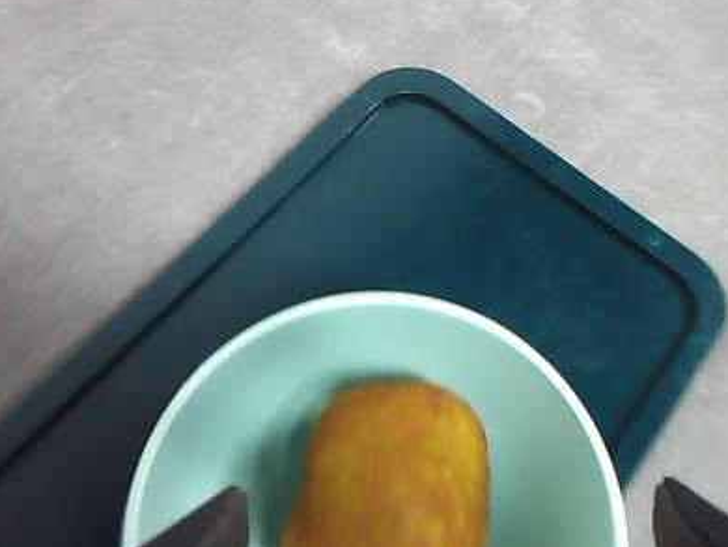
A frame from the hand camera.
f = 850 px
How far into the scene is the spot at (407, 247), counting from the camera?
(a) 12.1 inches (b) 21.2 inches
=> a
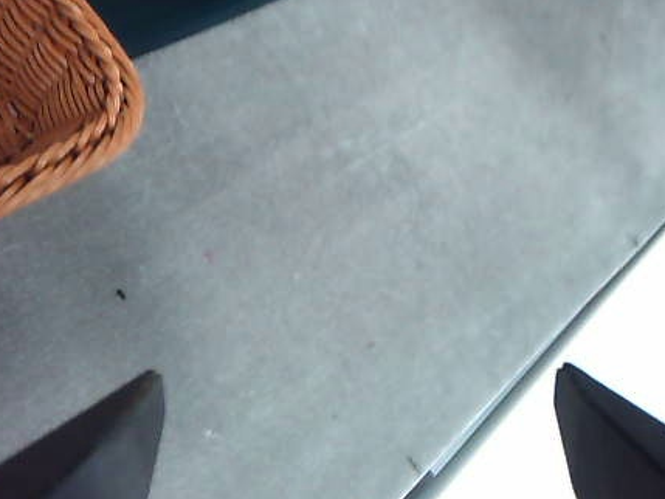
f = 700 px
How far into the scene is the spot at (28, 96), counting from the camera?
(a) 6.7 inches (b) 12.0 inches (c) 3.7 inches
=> b
